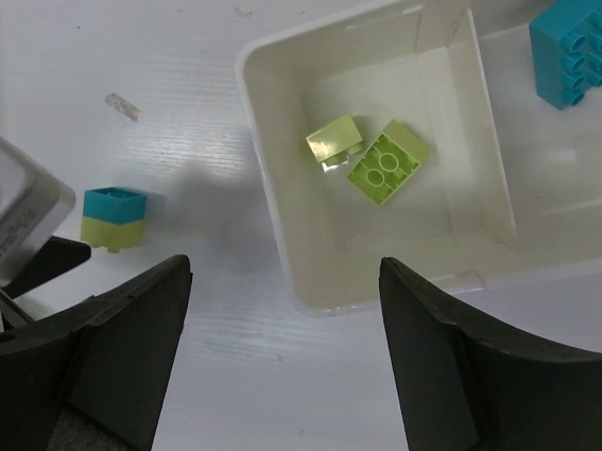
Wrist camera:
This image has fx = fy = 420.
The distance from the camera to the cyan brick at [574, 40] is 195 mm.
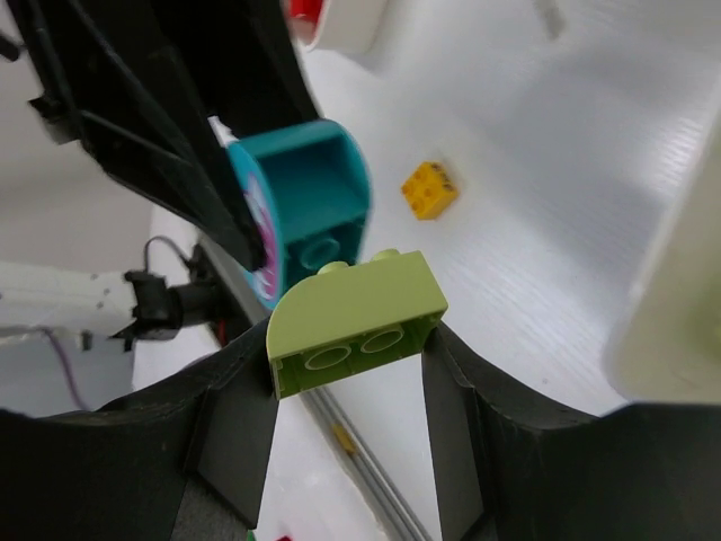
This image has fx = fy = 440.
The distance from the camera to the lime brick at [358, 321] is 109 mm.
